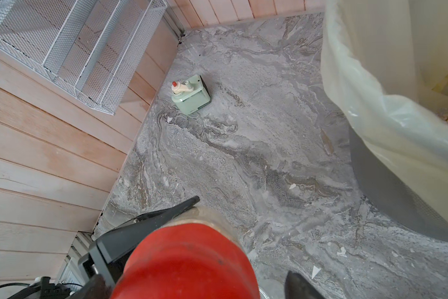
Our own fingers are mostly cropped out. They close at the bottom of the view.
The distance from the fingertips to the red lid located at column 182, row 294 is 1.0in.
